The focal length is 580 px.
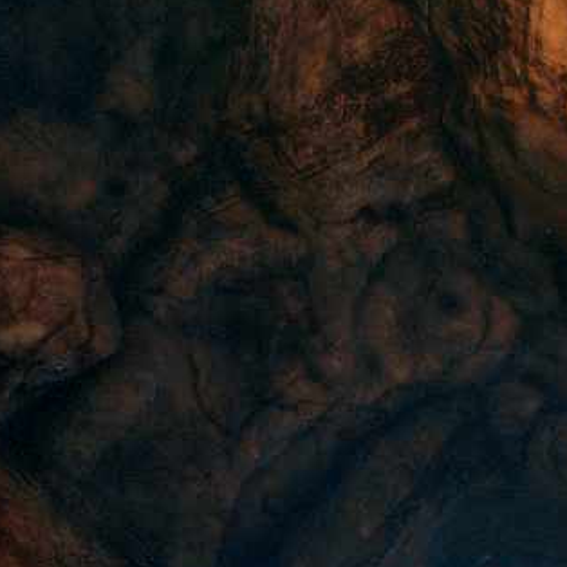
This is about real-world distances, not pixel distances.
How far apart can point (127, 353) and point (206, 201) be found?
1.88 meters

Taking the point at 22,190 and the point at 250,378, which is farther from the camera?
the point at 250,378

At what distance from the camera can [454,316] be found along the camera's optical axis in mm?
7262

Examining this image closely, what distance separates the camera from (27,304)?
13.8ft

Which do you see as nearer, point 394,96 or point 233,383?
point 394,96

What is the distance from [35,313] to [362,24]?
3.81 m

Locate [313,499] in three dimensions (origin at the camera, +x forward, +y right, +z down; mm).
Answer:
(8470, 470, 3274)

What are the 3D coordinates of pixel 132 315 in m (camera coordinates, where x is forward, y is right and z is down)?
(5.84, -1.47, 0.34)

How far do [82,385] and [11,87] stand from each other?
11.4ft

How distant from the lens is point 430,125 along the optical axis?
571 cm

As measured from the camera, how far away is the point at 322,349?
271 inches

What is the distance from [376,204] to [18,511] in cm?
461

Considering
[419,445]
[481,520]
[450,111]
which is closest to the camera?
[450,111]

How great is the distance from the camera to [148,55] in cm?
665

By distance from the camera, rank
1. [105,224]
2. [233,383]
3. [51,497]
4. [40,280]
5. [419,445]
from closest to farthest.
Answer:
[51,497] < [40,280] < [105,224] < [233,383] < [419,445]

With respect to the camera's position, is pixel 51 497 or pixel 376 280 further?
pixel 376 280

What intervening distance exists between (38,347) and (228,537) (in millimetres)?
4748

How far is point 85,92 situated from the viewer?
7.00 meters

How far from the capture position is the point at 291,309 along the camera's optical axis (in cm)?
692

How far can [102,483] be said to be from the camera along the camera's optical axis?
556 cm

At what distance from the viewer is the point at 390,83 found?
552cm

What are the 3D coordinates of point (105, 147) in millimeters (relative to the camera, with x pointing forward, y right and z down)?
(6431, -1857, -1415)

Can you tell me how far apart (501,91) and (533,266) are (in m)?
2.13
